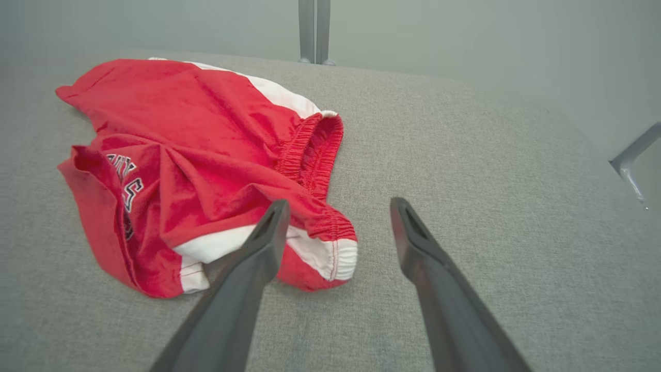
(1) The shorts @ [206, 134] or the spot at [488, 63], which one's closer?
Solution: The shorts @ [206, 134].
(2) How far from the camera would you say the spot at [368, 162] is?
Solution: Approx. 258mm.
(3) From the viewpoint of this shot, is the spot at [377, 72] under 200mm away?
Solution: No.
